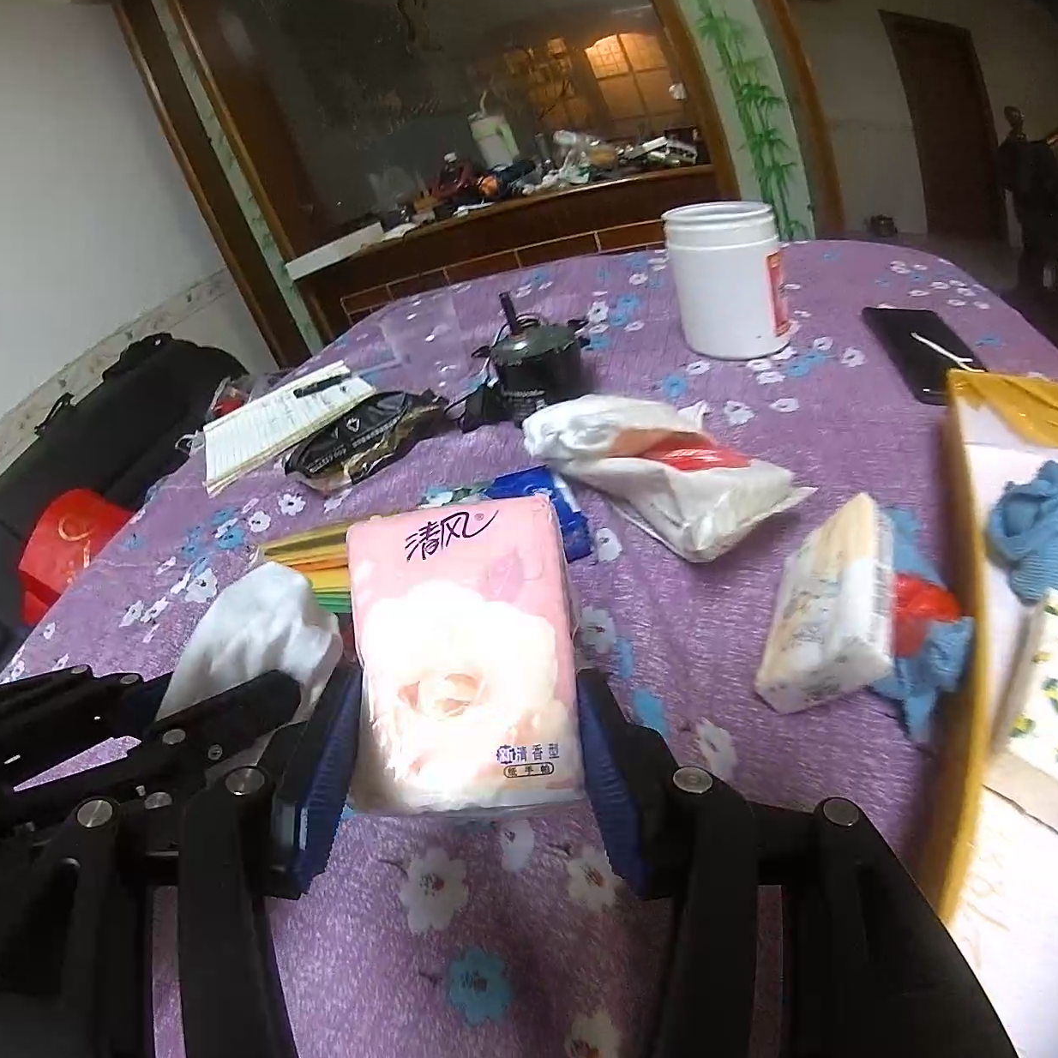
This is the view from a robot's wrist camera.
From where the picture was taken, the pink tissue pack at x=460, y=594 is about 12.1 centimeters away.
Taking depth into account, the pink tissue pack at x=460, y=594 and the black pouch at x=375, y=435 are 26.9 centimeters apart.
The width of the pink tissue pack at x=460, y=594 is 4.7 centimeters.
